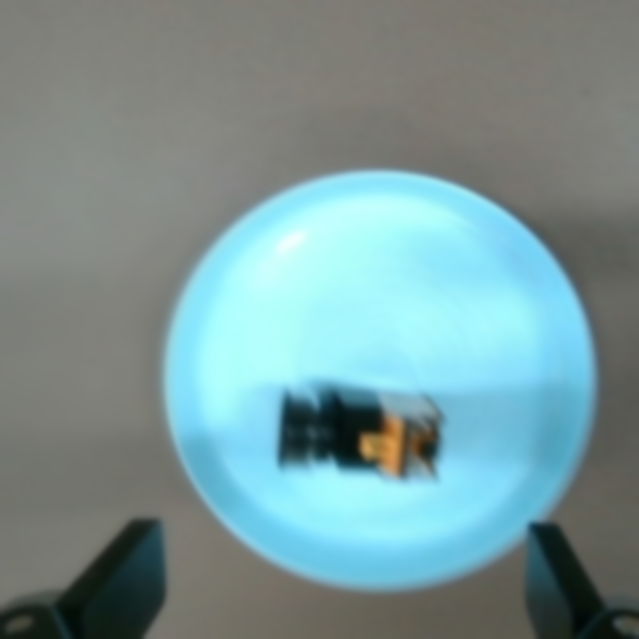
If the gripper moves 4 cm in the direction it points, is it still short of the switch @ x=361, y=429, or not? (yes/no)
Yes.

